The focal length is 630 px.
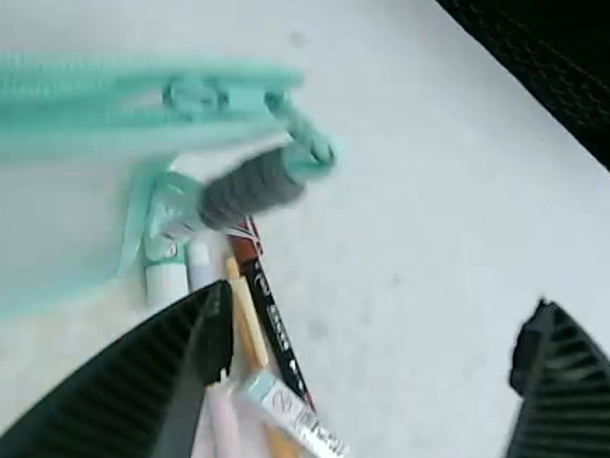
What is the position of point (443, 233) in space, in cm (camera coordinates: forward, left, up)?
(39.3, -8.4, -0.3)

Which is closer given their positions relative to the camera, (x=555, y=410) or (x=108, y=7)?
(x=555, y=410)

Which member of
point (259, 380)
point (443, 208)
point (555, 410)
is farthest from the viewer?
point (443, 208)

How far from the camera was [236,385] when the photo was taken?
317 mm

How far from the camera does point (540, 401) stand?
0.098 meters

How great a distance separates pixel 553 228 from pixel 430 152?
0.097 meters

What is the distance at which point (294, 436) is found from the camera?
0.306 metres

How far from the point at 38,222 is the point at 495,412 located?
26.8 centimetres

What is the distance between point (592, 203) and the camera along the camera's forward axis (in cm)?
44.4

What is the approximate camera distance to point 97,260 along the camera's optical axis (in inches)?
12.23

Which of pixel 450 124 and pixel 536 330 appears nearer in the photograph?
pixel 536 330

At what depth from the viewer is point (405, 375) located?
35.7cm

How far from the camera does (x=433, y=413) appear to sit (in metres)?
0.356

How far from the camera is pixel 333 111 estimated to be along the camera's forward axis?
1.275 ft

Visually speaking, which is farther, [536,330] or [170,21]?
[170,21]

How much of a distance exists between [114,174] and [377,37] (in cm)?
20.0

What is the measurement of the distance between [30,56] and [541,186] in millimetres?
327

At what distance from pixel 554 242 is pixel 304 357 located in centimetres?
19.2

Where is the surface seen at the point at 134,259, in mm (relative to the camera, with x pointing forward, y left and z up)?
(318, 86, -15)

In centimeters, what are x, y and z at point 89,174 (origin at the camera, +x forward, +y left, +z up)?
(32.1, 11.1, 2.8)

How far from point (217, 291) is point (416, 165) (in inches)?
11.46

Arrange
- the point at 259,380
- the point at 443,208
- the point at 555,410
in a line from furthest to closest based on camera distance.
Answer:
1. the point at 443,208
2. the point at 259,380
3. the point at 555,410

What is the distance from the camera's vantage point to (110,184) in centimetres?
32.4
